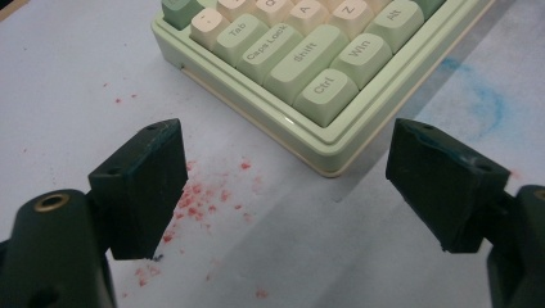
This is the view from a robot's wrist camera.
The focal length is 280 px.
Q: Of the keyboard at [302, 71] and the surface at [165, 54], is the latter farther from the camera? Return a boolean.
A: True
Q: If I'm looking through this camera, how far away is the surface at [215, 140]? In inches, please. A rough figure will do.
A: Around 6 inches
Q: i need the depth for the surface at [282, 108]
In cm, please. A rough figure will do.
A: Around 12 centimetres
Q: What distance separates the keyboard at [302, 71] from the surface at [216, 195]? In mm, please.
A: Around 71 millimetres
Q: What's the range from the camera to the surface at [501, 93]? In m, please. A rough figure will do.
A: Around 0.12 metres
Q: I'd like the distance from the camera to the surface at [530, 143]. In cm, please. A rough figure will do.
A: Around 11 centimetres
